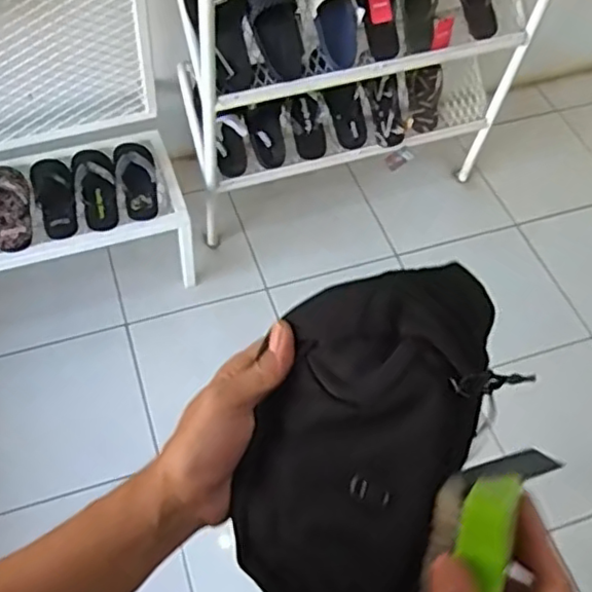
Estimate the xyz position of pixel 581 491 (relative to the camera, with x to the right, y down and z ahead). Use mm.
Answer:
(666, 461, 1590)

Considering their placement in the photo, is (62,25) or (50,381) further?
(50,381)

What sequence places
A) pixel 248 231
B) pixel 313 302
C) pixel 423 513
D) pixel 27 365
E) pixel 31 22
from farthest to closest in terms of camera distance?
pixel 248 231 > pixel 27 365 > pixel 31 22 > pixel 313 302 > pixel 423 513

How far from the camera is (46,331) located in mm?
1627

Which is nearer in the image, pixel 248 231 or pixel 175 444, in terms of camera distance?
pixel 175 444

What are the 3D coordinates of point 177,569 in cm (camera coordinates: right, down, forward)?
(-26.0, 59.1, 137.4)

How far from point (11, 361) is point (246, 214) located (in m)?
0.775

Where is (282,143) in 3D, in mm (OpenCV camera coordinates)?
(-40, -404, 1675)

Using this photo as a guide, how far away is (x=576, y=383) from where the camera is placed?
1.649 m

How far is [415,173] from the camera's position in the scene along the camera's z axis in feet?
6.630

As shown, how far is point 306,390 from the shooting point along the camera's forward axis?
15.21 inches

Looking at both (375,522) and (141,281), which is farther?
(141,281)

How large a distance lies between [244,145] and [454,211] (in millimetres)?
787

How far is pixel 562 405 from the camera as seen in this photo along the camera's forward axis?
165.1 cm

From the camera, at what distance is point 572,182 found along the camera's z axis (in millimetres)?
2087

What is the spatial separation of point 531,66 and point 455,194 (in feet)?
1.983

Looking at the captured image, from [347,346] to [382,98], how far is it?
4.821 feet

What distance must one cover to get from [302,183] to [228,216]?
0.820 feet

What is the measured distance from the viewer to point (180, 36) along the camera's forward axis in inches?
61.37

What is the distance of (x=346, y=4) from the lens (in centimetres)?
145.8

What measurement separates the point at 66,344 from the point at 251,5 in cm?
95.5

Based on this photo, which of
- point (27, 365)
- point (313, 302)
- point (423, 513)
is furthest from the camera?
point (27, 365)

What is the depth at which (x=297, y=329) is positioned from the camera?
39.5 centimetres
